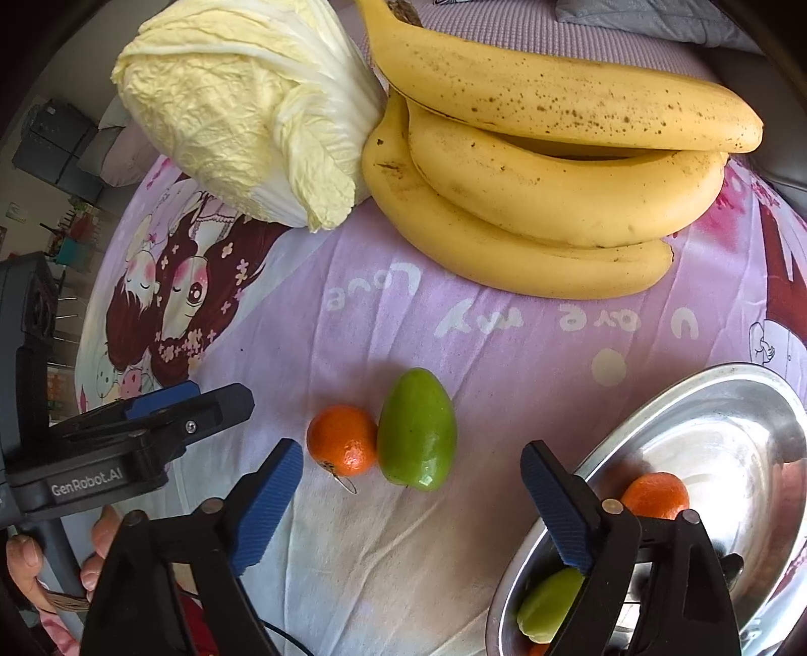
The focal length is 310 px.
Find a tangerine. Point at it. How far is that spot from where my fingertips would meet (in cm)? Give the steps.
Where the fingertips would meet: at (411, 441), depth ≈ 12.9 cm
Tangerine: at (340, 438), depth ≈ 13.7 cm
Ahead = object depth - fingertip depth = 13.7 - 12.9 = 0.8 cm
Right of the fingertips ≈ -3.3 cm
Down from the fingertips ≈ 0.1 cm
Total distance = √(ahead² + right² + down²) = √(0.8² + (-3.3)² + 0.1²) = 3.4 cm
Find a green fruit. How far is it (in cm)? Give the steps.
Position in the image: (418, 422)
Edge pixels: (407, 485), (429, 371)
Size in the image = √((429 - 407)² + (485 - 371)²) = 116 px
True size ≈ 5.3 cm
Depth = focal length · true size / size in the image = 310 · 5.3 / 116 = 14.2 cm
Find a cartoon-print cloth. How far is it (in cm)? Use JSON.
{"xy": [388, 568], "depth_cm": 14.8}
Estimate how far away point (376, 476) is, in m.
0.160
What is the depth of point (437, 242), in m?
0.141
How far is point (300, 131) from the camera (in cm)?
8.0
